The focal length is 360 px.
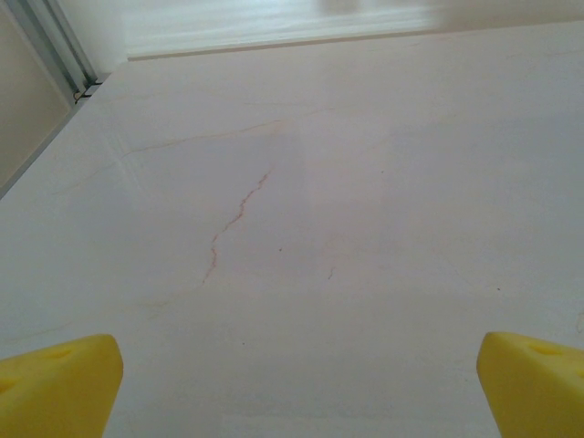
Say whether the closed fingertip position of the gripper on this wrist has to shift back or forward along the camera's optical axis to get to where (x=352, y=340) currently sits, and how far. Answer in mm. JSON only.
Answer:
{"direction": "forward", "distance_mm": 72}

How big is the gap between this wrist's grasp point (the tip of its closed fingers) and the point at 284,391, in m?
0.073

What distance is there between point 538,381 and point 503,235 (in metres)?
0.143

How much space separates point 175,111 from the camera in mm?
333

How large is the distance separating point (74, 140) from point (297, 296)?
0.264 metres

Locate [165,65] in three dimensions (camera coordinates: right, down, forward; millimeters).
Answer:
(-146, -176, 409)

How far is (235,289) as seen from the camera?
7.58 inches

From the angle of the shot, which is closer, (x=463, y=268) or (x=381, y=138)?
(x=463, y=268)

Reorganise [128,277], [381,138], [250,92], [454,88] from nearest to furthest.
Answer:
[128,277]
[381,138]
[454,88]
[250,92]

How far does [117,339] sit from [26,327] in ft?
0.184

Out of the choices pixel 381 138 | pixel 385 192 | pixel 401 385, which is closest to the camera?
pixel 401 385

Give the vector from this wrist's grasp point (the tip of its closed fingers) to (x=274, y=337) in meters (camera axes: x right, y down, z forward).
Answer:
(-0.010, 0.022, 0.078)

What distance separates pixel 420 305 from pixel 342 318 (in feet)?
0.126

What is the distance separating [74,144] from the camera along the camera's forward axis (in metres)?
0.313

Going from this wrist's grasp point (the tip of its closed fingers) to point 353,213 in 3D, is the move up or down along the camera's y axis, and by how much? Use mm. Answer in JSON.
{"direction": "up", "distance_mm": 38}

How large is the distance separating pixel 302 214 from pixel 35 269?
0.552 ft

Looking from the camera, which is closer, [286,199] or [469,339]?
[469,339]

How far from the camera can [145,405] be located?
15.7cm

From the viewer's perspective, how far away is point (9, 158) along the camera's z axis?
344 millimetres

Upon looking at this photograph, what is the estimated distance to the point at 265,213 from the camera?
0.752ft

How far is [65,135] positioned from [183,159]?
0.135 metres

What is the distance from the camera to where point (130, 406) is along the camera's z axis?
157mm

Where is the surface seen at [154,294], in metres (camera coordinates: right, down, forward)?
(-0.076, 0.042, 0.197)

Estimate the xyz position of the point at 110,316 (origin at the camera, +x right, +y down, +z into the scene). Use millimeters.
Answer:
(-97, 52, 190)

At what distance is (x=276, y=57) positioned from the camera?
1.272 feet

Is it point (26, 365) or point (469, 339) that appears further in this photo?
point (469, 339)

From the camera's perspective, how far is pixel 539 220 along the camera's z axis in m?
0.201
